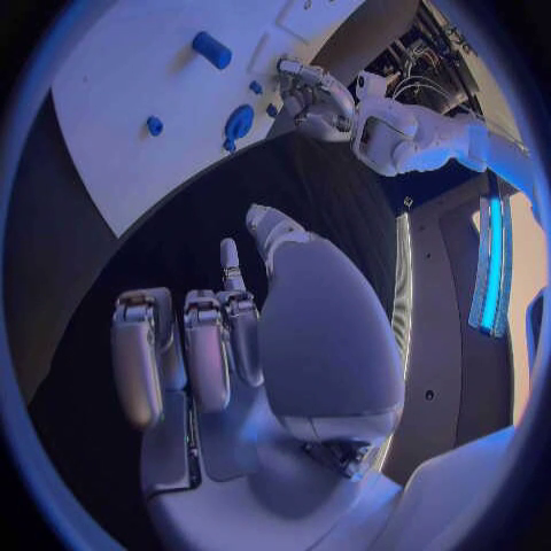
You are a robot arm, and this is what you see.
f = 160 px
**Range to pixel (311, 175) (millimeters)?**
1009

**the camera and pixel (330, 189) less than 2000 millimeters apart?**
yes

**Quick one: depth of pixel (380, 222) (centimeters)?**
150.9

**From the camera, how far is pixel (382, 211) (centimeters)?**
162.1

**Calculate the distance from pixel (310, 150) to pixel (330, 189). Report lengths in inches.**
11.8

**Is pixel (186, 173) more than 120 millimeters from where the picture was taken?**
yes

